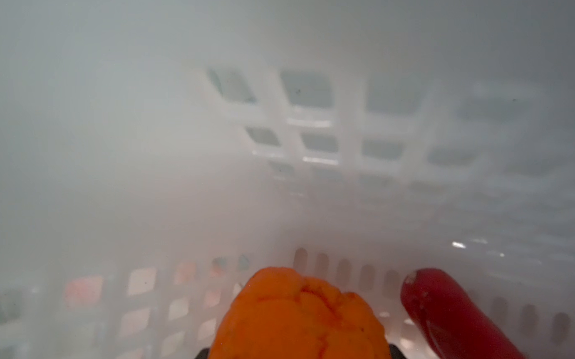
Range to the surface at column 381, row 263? 11.1 centimeters
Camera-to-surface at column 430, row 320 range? 8.7 centimeters
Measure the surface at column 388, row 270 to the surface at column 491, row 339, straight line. 3.8 centimeters
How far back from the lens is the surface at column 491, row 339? 8.0 centimeters
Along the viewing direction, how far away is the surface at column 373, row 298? 11.2 centimeters
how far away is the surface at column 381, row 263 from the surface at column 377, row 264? 0.2 centimeters
